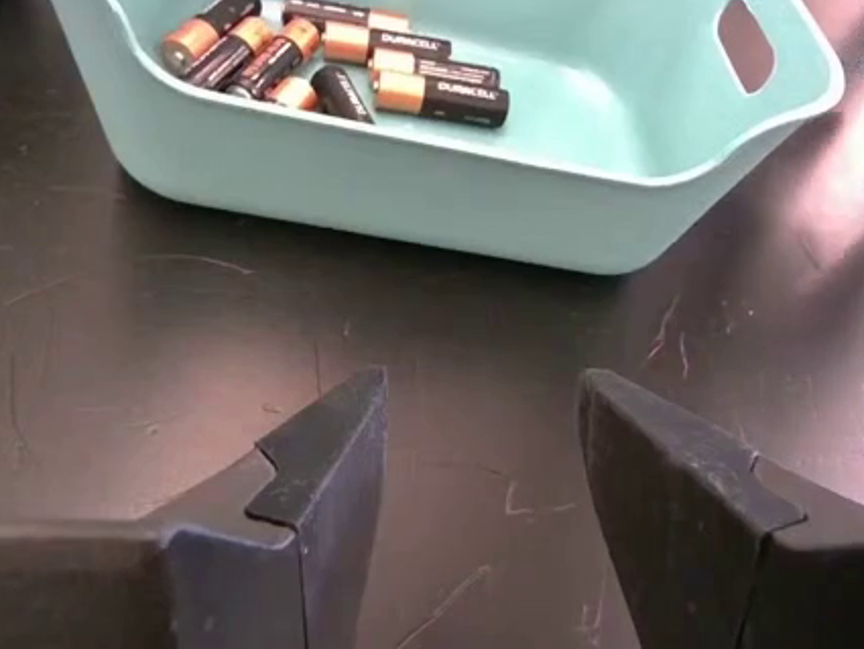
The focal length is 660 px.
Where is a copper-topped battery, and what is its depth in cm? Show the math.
Location: (350, 39)
Opposite edges: (325, 40), (445, 57)
Size in the image = √((445 − 325)² + (57 − 40)²) = 121 px
Actual size ≈ 5.0 cm
Depth = focal length × actual size / size in the image = 660 × 5.0 / 121 = 27.3 cm
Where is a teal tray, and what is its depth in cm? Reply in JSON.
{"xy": [576, 1], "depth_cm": 28.2}
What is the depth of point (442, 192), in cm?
19.9
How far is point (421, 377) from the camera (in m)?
0.201
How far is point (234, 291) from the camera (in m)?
0.210
